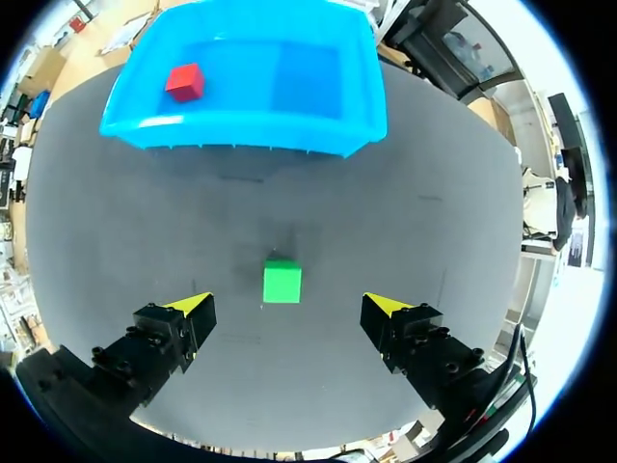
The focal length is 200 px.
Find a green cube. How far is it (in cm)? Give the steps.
Pixel: (282, 283)
Edge pixels: (263, 281), (301, 281)
Apparent size = 301 - 263 = 38 px
Real size ~ 2.9 cm
Depth = focal length * real size / apparent size = 200 * 2.9 / 38 = 15.3 cm
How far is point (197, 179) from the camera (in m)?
0.169
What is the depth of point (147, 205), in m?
0.163
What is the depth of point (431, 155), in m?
0.199
